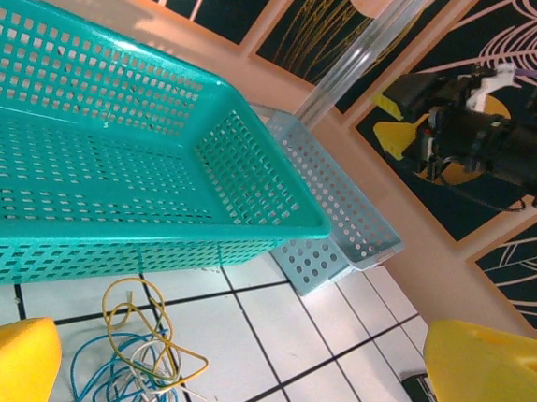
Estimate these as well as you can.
Please report the left/right offset of the teal basket seen at [125, 164] from the gripper. Report lengths in cm. A rough figure will do. Format: JSON Positive means right.
=> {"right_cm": -13}
